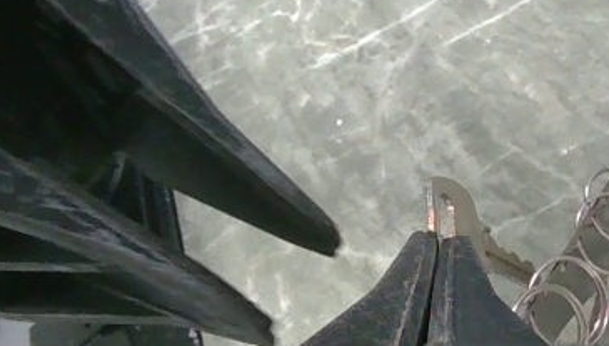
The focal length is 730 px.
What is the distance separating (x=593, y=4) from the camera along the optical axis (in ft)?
0.960

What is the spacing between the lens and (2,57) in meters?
0.186

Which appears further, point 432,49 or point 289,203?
point 432,49

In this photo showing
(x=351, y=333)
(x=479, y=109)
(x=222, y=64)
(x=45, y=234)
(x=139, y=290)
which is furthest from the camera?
(x=222, y=64)

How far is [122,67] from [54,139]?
0.039 metres

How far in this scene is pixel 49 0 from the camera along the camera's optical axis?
168 millimetres

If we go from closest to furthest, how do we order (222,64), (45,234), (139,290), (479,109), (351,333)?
(351,333) → (45,234) → (139,290) → (479,109) → (222,64)

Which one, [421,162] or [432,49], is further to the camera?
[432,49]

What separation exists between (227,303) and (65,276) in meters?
0.054

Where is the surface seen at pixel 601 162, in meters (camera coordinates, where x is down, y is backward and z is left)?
(-0.004, -0.263, -0.114)

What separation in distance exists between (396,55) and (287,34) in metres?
0.092

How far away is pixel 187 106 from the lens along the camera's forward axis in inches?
6.87

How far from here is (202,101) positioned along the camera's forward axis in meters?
0.176

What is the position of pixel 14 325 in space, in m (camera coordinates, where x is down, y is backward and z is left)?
(0.096, -0.511, 0.178)

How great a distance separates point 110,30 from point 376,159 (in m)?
0.193

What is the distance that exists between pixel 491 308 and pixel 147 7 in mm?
514

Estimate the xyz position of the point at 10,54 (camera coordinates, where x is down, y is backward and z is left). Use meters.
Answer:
(-0.028, -0.187, 0.066)

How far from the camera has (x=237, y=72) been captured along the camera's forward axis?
1.502 ft

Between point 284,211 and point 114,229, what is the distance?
0.038 meters

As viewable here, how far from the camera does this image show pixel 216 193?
0.631 ft

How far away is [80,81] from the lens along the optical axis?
19.0 centimetres

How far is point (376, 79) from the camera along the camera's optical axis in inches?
14.55

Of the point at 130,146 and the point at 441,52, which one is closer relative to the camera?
the point at 130,146
